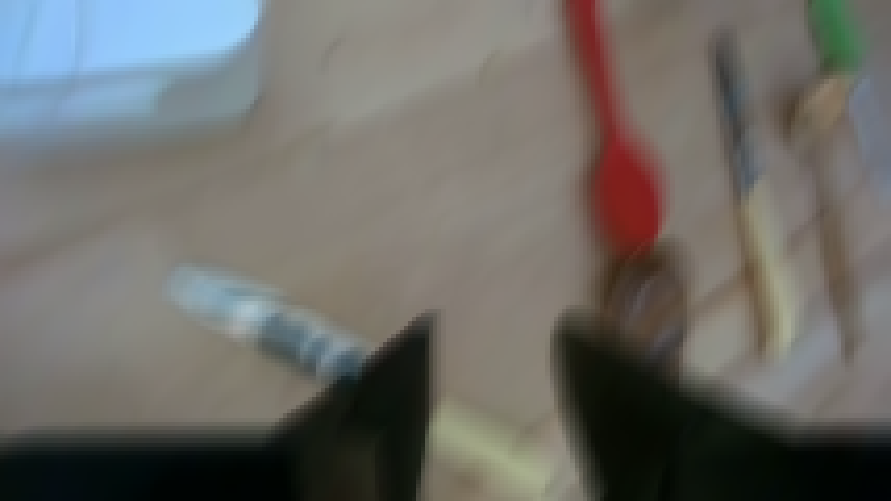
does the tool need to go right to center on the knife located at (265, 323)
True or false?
false
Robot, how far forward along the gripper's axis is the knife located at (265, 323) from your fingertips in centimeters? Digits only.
8.9
